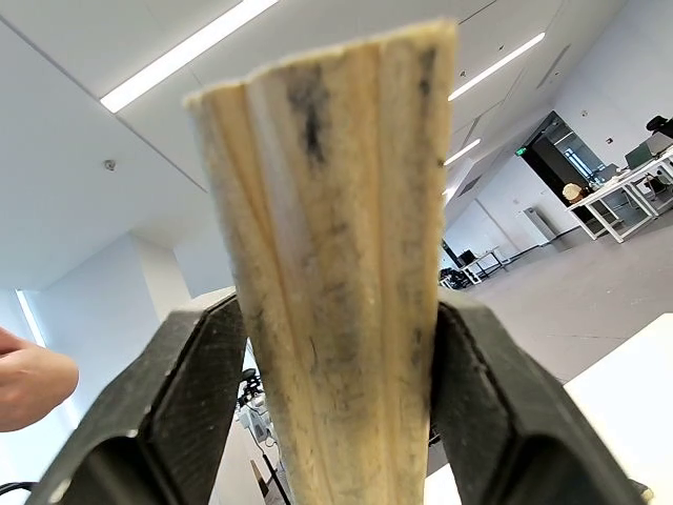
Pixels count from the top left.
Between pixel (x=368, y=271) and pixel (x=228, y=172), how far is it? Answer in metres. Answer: 0.033 metres.
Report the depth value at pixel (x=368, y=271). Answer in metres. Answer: 0.062 metres.
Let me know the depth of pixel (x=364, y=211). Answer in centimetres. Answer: 6.0 centimetres.
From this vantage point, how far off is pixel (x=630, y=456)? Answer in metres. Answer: 0.376 metres.
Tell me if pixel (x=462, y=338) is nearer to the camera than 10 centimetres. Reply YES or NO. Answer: YES.
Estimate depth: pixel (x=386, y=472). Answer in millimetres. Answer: 85 millimetres.
